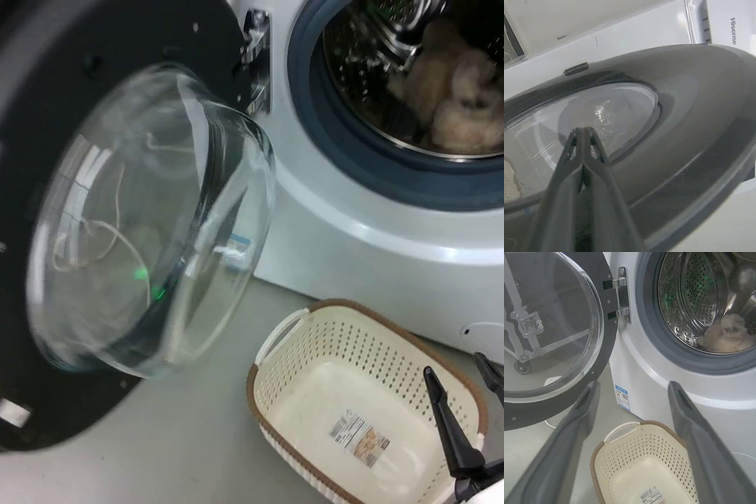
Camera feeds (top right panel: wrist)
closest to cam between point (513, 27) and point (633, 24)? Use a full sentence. Measured from the camera, the closer of point (513, 27) and point (633, 24) is point (633, 24).
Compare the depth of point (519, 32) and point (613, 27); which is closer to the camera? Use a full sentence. Of the two, point (519, 32) and point (613, 27), the one nearest the camera is point (613, 27).
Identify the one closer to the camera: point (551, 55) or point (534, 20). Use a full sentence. Of point (551, 55) and point (534, 20), the shallower in depth is point (551, 55).
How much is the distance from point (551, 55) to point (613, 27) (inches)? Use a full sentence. Point (613, 27) lies at a distance from point (551, 55) of about 7.4 inches.
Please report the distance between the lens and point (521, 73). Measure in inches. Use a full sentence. The camera depth at point (521, 73) is 21.4 inches.
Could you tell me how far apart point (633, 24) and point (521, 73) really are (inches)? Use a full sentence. Measured point to point, point (633, 24) and point (521, 73) are 13.6 inches apart.
